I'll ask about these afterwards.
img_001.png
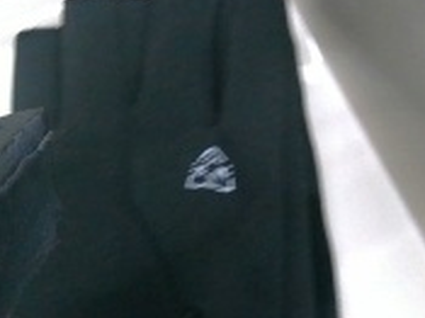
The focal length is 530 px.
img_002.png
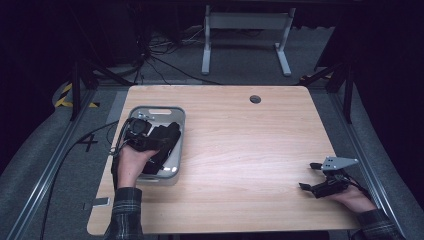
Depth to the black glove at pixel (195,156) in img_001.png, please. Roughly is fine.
Close to 18cm.
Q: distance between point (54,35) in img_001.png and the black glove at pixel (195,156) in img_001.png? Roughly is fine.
Somewhere around 8cm.
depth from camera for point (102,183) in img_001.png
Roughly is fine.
Somewhere near 18cm.
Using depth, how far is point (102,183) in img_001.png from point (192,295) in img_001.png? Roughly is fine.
The distance is about 5cm.
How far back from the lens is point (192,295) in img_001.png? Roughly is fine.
Somewhere near 17cm.
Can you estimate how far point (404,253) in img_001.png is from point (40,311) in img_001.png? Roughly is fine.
About 12cm apart.
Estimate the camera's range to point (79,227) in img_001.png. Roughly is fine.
Depth: 17cm.
